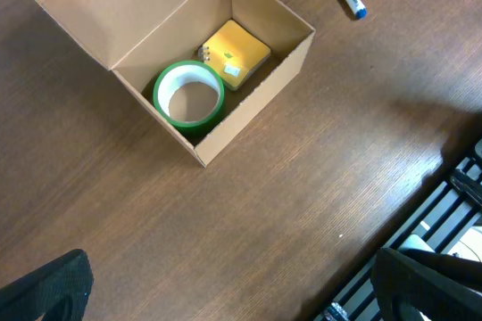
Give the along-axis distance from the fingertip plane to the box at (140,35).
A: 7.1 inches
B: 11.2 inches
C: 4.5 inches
B: 11.2 inches
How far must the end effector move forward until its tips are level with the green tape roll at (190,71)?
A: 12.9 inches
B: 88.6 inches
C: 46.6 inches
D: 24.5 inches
A: 12.9 inches
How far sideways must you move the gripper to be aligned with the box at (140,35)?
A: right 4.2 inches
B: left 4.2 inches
B: left 4.2 inches
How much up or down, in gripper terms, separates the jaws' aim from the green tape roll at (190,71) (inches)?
Up 0.4 inches.
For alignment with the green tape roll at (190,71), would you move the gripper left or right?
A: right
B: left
B: left
